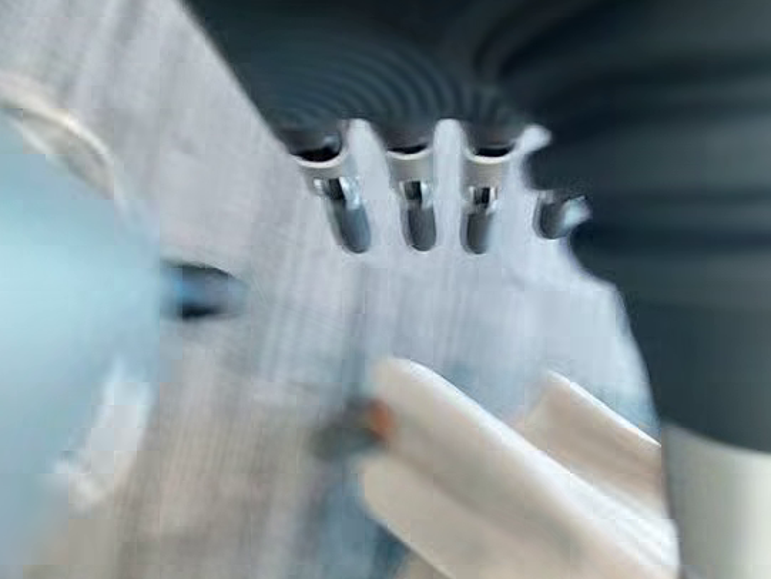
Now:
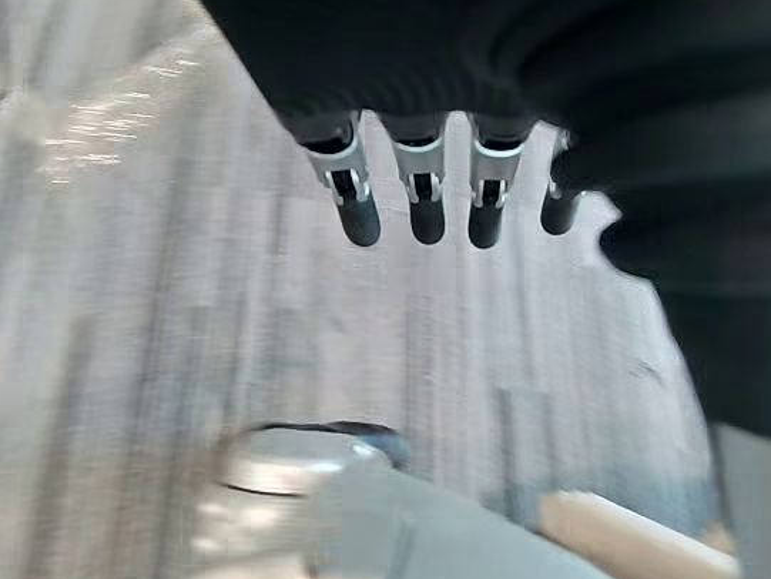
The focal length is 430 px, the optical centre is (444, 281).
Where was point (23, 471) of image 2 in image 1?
out of view
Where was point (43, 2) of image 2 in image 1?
out of view
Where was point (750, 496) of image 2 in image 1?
on the gripper
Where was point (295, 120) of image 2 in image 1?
on the gripper
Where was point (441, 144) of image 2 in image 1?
moved
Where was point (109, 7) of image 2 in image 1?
out of view
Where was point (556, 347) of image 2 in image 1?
hidden
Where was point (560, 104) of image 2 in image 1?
on the gripper
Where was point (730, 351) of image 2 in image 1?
on the gripper
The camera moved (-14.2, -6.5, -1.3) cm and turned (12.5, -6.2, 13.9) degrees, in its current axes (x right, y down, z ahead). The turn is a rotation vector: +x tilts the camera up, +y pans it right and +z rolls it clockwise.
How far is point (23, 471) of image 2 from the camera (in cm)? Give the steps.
In image 1: out of view, so can't triangulate
Estimated depth ≈ 46.4 cm
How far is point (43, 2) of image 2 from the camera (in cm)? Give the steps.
In image 1: out of view, so can't triangulate
Estimated depth ≈ 63.2 cm
